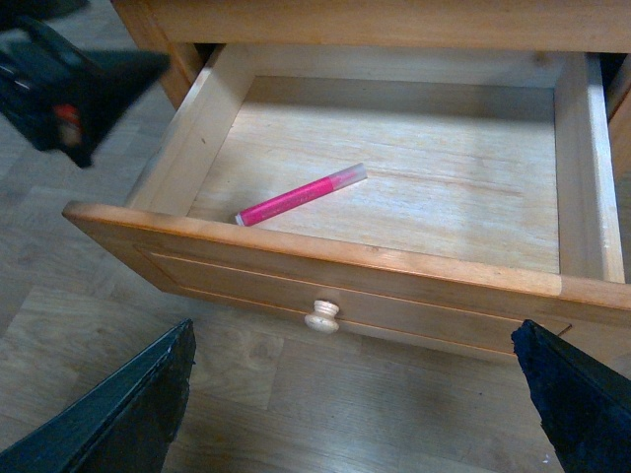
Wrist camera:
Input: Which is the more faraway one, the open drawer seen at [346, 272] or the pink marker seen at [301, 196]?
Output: pink marker
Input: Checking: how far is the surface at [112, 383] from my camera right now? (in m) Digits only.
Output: 0.074
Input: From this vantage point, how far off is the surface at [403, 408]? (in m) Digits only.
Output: 0.543
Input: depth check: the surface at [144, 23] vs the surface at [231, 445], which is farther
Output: surface at [231, 445]
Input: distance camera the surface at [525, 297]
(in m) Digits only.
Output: 0.198
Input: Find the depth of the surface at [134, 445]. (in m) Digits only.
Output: 0.073
